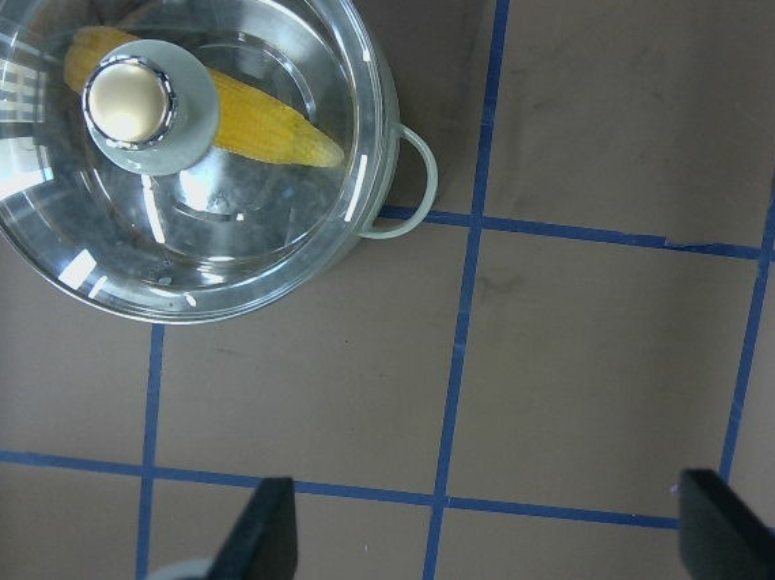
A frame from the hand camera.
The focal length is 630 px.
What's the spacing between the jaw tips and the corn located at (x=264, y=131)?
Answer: 302 millimeters in a straight line.
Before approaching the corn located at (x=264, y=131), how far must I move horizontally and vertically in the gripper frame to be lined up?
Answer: Move the gripper 122 millimeters left and 114 millimeters up.
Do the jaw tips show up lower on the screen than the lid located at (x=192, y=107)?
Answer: Yes.
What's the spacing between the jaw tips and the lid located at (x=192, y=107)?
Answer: 250 millimeters in a straight line.
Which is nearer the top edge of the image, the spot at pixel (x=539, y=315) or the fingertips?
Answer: The spot at pixel (x=539, y=315) is nearer the top of the image than the fingertips.
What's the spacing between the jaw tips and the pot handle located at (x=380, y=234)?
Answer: 245 millimeters in a straight line.
